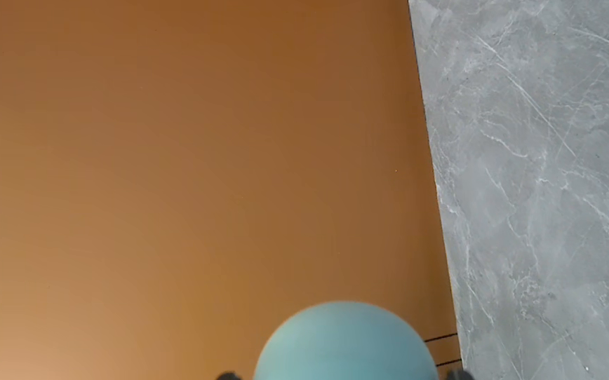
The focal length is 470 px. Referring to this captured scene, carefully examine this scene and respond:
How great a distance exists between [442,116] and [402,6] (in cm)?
23.2

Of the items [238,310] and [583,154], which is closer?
[583,154]

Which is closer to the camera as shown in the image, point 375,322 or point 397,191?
point 375,322

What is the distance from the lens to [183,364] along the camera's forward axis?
0.656m

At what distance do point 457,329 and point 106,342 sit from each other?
17.97 inches

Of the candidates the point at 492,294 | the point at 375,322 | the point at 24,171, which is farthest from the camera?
the point at 24,171

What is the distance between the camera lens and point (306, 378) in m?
0.086

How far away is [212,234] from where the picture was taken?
67.2 centimetres

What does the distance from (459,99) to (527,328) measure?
0.866 ft

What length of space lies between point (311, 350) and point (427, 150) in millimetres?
692

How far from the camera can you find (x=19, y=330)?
621mm

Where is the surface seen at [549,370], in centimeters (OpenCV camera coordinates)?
(25.2, 17.1, 48.8)

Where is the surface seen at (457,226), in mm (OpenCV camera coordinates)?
(209, 43, 632)

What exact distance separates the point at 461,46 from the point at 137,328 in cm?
53.0

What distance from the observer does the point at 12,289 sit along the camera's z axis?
2.041 ft

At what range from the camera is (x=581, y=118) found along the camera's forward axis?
0.397 metres

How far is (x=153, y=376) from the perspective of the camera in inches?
25.52

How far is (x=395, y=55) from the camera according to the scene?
75.0cm

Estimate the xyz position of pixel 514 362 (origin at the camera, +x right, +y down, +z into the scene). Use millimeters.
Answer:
(241, 181, 544)

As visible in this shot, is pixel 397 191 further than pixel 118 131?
Yes

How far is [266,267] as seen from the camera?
2.245ft

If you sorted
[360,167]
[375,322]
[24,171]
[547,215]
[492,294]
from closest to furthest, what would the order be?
[375,322] → [547,215] → [492,294] → [24,171] → [360,167]

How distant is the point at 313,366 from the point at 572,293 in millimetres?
437
